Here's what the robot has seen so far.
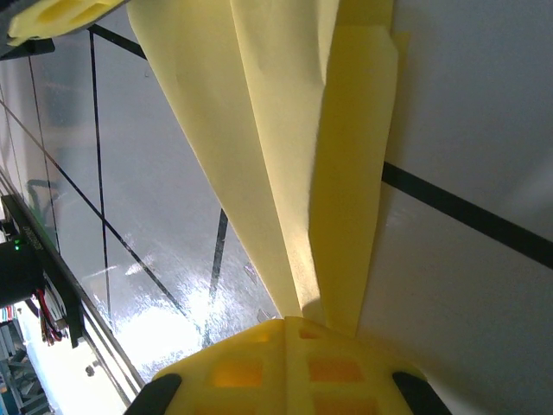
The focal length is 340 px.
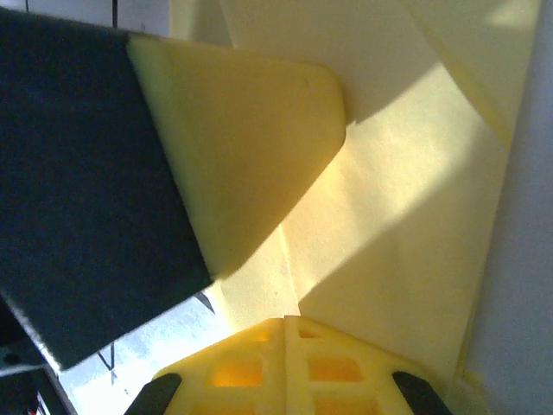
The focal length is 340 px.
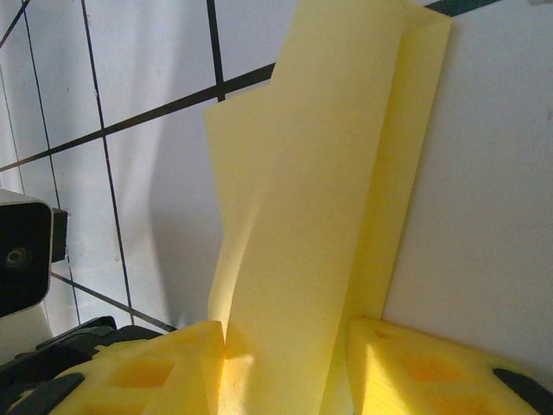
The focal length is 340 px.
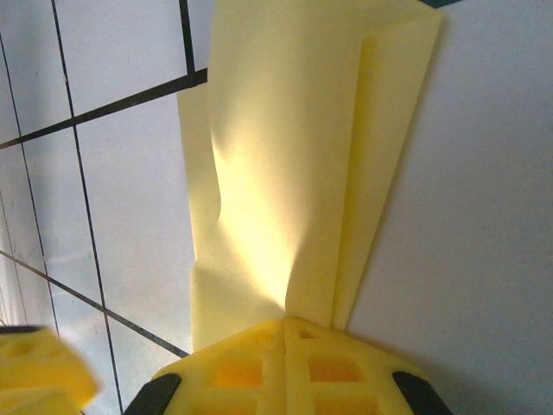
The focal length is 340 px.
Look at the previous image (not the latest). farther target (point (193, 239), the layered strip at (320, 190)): Point (193, 239)
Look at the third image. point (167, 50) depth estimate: 13.1cm
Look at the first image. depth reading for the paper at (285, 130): 7.6cm
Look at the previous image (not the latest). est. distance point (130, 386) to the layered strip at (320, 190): 6.0cm
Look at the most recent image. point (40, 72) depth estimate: 18.7cm
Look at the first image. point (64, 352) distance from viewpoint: 41.1cm
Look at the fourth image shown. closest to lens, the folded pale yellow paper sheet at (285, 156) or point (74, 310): The folded pale yellow paper sheet at (285, 156)
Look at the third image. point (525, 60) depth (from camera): 6.0cm
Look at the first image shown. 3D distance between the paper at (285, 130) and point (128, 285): 16.0cm
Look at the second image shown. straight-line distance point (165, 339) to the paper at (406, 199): 12.3cm
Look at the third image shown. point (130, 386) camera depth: 7.0cm
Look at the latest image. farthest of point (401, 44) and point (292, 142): Point (292, 142)
